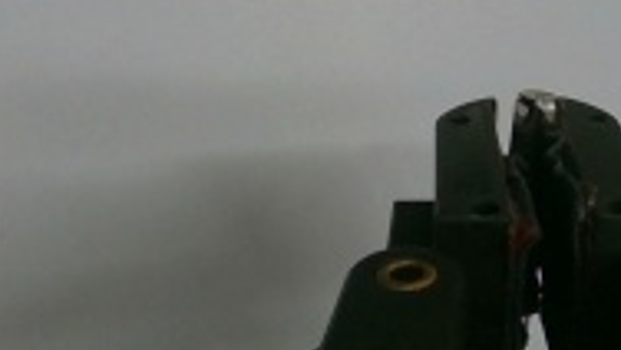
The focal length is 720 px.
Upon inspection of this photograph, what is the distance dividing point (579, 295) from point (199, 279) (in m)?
0.07

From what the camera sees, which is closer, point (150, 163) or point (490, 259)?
point (490, 259)

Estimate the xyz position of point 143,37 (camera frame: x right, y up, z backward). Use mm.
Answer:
(-32, 27, -149)

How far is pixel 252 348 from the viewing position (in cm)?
12.5

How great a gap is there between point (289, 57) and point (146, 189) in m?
0.04

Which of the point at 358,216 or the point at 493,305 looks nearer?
the point at 493,305

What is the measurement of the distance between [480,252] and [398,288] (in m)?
0.01

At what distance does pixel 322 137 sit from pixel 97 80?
0.141 ft

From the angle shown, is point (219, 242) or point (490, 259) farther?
point (219, 242)

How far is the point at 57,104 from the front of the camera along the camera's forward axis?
13.7 cm

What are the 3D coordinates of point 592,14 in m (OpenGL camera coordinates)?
(0.083, 0.047, -0.199)

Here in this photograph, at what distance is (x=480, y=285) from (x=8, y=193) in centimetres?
8.2

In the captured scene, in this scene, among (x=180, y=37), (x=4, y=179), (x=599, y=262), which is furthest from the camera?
(x=180, y=37)

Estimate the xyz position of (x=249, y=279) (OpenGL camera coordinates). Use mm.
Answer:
(-10, -18, -131)

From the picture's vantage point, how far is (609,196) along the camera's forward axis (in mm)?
77

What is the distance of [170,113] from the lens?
0.467ft

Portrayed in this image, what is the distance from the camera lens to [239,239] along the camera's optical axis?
5.27 inches

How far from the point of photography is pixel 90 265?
0.12 meters

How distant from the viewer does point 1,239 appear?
123 millimetres

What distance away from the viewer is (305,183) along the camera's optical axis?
5.64 inches

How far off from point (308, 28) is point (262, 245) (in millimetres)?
55

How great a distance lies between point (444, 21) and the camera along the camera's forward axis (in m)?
0.18

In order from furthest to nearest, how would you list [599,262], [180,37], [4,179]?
[180,37], [4,179], [599,262]
